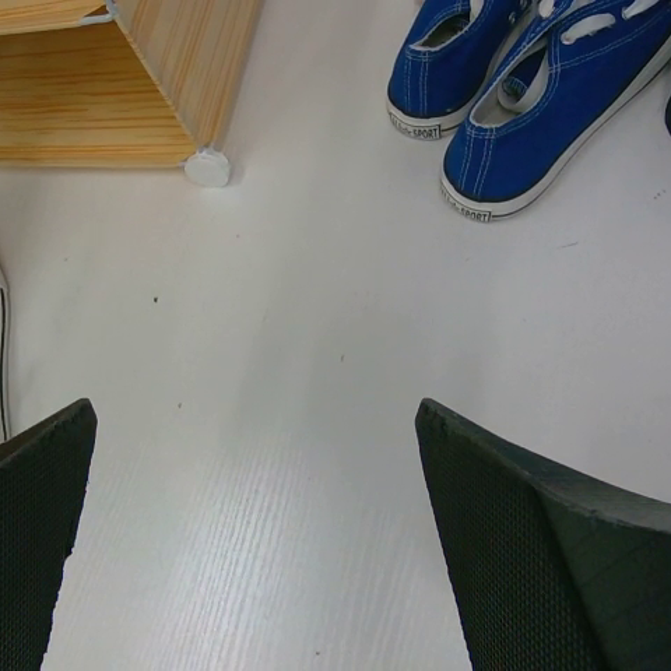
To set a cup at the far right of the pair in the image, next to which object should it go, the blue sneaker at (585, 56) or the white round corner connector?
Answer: The blue sneaker
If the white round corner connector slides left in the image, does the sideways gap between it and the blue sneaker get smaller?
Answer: No
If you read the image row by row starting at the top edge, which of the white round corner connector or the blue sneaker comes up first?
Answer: The blue sneaker
